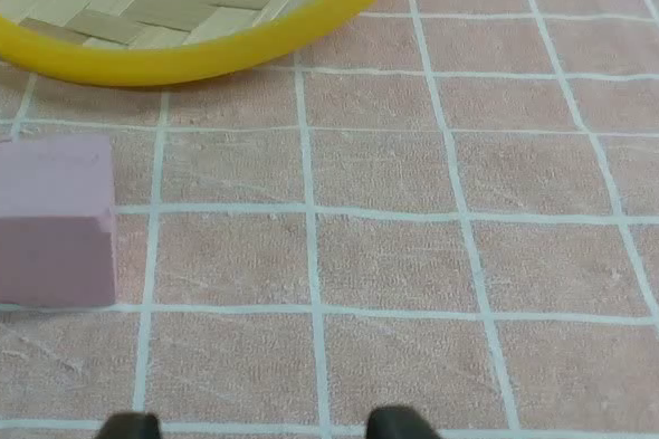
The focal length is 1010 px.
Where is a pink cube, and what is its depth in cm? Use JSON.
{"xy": [47, 218], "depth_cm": 26.1}
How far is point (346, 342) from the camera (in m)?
0.277
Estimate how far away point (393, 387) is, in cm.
26.6
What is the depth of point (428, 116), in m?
0.352
